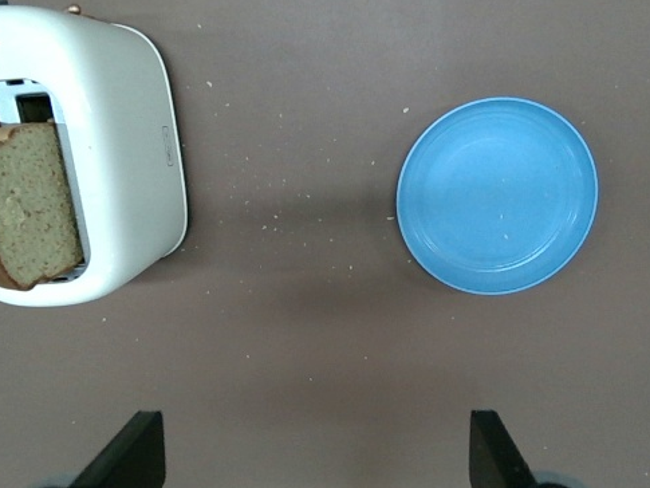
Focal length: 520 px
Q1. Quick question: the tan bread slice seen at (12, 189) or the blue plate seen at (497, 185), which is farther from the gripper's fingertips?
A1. The blue plate.

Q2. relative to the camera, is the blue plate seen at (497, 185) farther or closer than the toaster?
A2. Farther.

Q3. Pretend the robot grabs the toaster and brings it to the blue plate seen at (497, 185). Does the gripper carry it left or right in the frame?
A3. Right.

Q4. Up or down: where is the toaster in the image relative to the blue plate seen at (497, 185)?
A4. Up.

